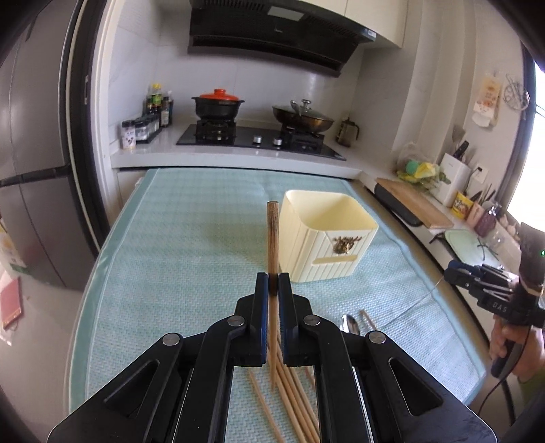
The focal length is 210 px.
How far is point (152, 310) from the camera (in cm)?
27.2
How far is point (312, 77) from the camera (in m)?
1.04
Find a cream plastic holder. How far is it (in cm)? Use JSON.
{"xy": [330, 253], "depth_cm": 33.9}
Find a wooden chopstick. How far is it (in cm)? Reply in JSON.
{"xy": [250, 374], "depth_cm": 22.7}
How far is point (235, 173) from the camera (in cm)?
69.5
